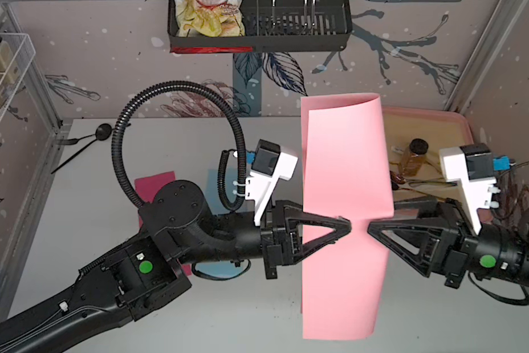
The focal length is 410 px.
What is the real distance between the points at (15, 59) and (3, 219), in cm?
40.8
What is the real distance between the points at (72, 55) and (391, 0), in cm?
84.3
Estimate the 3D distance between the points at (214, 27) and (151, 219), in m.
0.563
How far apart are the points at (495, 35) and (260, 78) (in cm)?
60.3
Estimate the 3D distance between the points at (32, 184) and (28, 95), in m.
0.247
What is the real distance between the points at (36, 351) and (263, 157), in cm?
30.9
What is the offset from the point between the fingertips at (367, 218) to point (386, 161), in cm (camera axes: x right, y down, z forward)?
0.9, -6.9, -3.7
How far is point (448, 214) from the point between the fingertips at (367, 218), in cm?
8.6
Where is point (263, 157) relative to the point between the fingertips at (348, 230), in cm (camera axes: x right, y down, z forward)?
-10.3, -8.7, -3.2
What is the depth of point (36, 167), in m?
1.183
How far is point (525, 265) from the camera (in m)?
0.434
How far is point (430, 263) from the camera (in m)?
0.446
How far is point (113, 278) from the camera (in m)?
0.471
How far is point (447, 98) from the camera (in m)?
1.237
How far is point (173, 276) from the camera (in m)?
0.481
